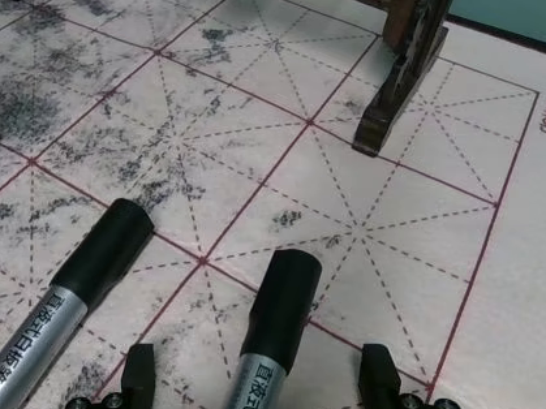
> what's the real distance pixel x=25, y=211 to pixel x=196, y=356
The distance is about 10.5 cm.
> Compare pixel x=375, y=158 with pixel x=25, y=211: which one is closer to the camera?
Pixel x=25, y=211 is nearer the lens.
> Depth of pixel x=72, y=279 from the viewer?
It's about 18.9 cm away.
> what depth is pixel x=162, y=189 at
23.9 cm.
